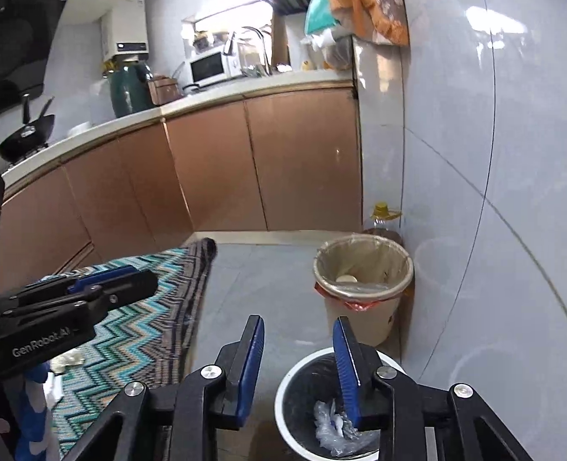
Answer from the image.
Operator: depth of the spot at [475, 233]
Reply in plain English.
Robot: The depth is 255 mm.
Operator: depth of the spot at [270, 74]
Reply in plain English.
Robot: The depth is 1294 mm.
Operator: depth of the spot at [444, 308]
Reply in plain English.
Robot: The depth is 352 mm.
